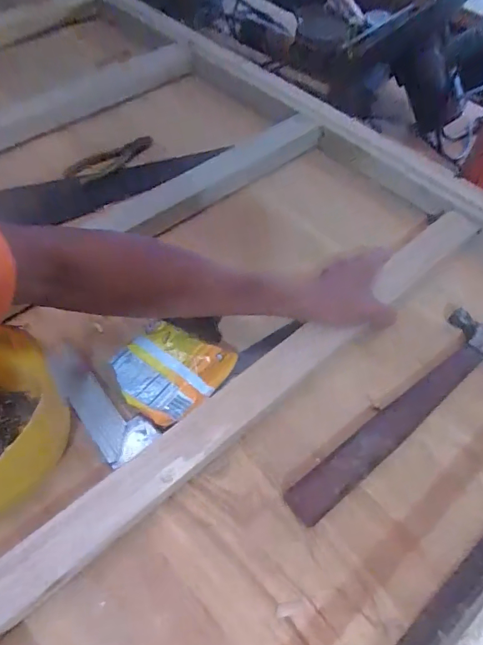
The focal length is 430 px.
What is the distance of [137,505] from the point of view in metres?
0.356

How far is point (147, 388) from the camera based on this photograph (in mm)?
440

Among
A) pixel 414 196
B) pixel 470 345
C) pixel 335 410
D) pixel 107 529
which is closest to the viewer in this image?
pixel 107 529

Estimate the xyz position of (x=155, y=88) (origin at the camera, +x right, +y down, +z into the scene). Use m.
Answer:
(-0.163, -0.415, 0.848)

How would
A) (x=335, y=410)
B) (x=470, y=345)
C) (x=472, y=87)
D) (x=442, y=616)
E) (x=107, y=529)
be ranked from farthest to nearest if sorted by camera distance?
(x=472, y=87) → (x=470, y=345) → (x=335, y=410) → (x=107, y=529) → (x=442, y=616)

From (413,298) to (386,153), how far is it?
267 millimetres

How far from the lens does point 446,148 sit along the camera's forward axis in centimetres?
99.5

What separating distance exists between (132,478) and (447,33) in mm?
996

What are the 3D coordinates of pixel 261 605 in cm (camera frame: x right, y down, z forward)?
(1.7, 25.1, 34.5)

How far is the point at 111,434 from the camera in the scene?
1.405 feet

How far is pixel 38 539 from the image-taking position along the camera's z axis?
328 mm

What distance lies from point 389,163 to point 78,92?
1.656 feet

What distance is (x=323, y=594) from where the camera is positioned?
1.164 feet

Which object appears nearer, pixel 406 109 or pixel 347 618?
pixel 347 618

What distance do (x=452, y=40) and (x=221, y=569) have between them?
1.026 m

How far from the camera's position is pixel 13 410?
43.0cm

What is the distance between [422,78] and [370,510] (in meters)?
0.897

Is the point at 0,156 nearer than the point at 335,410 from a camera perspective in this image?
No

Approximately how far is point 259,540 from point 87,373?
0.850 feet

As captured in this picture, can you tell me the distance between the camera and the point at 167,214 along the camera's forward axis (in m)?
0.638

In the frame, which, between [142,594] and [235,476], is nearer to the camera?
[142,594]

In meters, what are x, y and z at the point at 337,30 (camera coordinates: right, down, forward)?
(0.206, -0.632, 1.080)

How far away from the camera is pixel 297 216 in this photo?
2.094 ft
